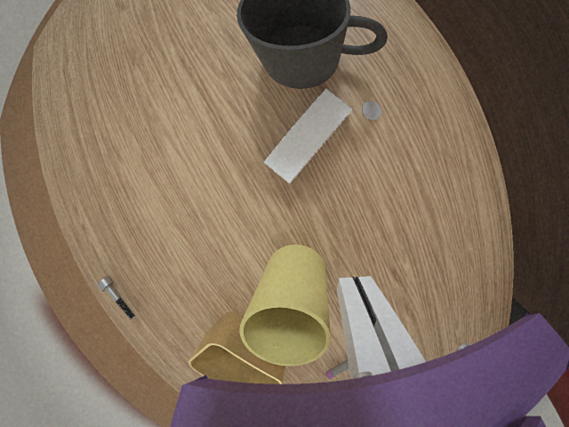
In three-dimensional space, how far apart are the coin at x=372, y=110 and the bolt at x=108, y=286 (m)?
Looks like 0.468 meters.
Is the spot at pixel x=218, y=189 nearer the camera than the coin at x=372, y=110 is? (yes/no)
no
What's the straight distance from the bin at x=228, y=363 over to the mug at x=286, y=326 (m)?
About 0.172 meters apart.
